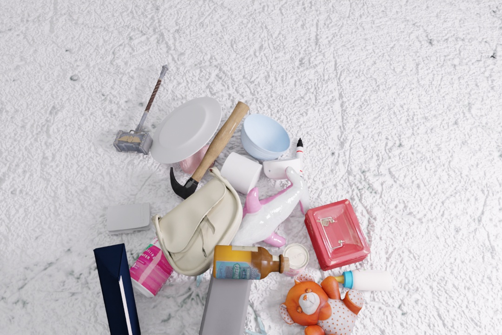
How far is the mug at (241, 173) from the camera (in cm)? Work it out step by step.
Edges: (222, 165), (257, 181)
Physical size ≈ 10.6 cm
Apparent size = √((257 - 222)² + (181 - 165)²) = 38 px
Focal length ≈ 430 px
Distance from the camera = focal length × physical size / apparent size = 430 × 10.6 / 38 = 119.9 cm
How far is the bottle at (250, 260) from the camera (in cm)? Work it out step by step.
Edges: (212, 262), (289, 264)
Physical size ≈ 15.9 cm
Apparent size = √((289 - 212)² + (264 - 262)²) = 77 px
Distance from the camera = focal length × physical size / apparent size = 430 × 15.9 / 77 = 88.8 cm
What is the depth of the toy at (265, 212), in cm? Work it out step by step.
Edges: (291, 167), (237, 245)
Physical size ≈ 25.1 cm
Apparent size = √((291 - 237)² + (245 - 167)²) = 95 px
Distance from the camera = focal length × physical size / apparent size = 430 × 25.1 / 95 = 113.6 cm
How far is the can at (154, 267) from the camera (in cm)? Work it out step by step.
Edges: (155, 237), (148, 297)
Physical size ≈ 14.8 cm
Apparent size = √((155 - 148)² + (297 - 237)²) = 60 px
Distance from the camera = focal length × physical size / apparent size = 430 × 14.8 / 60 = 106.1 cm
